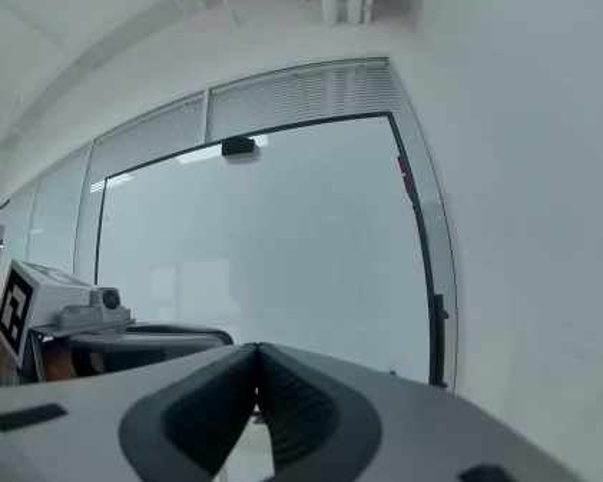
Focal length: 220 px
Prompt: Guess how far the spot at (176, 79) is from the lens. (in mm) Just the number.
Response: 1151

Prompt: Depth reading at the whiteboard @ (265, 246) in mm? Just the number.
Response: 633

Prompt: Compute the depth of the spot at (426, 275) in camera coordinates. (in mm) Just the number.
Response: 585

Prompt: Checking: how far is the spot at (156, 213) from my camera right now in mm? Just the number.
Response: 682

